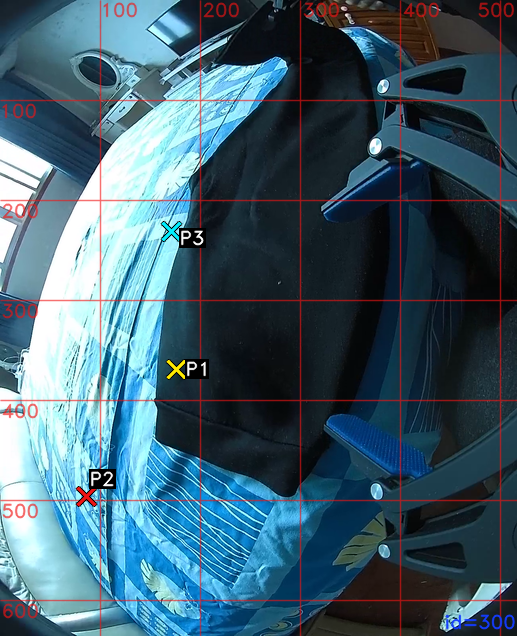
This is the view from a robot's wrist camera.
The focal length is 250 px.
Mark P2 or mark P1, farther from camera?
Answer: Mark P2.
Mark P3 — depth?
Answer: Approx. 30.9 centimeters.
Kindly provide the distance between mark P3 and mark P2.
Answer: Approx. 55.3 centimeters.
